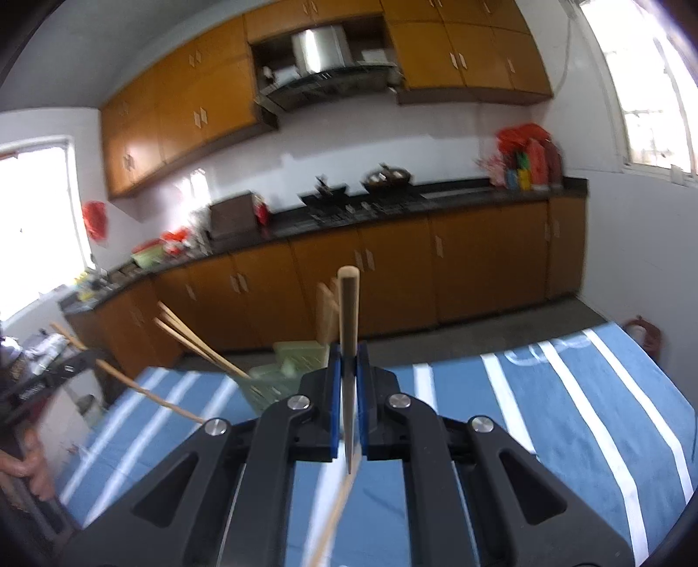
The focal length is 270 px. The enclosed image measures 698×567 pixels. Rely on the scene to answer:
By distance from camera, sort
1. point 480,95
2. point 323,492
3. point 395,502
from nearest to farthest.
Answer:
point 395,502 → point 323,492 → point 480,95

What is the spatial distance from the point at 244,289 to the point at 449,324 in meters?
1.293

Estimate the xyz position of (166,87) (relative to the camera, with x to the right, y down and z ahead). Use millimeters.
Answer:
(-1328, -1445, 1213)

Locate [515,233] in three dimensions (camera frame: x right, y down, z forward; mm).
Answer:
(963, -295, 1306)

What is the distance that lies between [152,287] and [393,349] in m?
1.723

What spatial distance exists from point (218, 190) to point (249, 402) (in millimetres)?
2011

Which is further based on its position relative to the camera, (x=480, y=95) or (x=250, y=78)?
(x=480, y=95)

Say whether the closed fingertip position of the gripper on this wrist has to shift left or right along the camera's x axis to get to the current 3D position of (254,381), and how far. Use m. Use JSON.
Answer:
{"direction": "left", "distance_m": 0.116}

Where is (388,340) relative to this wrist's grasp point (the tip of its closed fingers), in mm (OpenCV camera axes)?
(246, 308, 1485)

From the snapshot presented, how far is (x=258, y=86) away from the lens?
131.9 cm

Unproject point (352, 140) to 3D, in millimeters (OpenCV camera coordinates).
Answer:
(31, -1014, 1696)

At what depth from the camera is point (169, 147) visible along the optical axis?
1405mm

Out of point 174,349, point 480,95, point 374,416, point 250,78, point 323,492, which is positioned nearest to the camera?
point 374,416

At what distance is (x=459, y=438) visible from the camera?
0.066 m

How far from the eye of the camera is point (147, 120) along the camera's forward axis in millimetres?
1308

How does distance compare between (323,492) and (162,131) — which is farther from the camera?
(162,131)

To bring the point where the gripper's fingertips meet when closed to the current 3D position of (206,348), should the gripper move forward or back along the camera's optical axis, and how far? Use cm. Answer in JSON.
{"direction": "forward", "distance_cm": 14.3}

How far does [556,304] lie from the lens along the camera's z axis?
1472 mm

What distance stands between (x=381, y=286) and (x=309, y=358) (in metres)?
1.164

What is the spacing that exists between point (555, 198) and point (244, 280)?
1956mm

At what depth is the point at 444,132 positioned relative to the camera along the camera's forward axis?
63.73 inches

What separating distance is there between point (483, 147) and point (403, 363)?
1.629m

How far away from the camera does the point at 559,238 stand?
1.276 metres

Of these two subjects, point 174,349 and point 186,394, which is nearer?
point 186,394

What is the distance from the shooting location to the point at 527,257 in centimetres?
135.1

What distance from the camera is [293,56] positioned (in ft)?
4.721

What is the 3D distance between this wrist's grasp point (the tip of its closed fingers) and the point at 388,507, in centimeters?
25.1
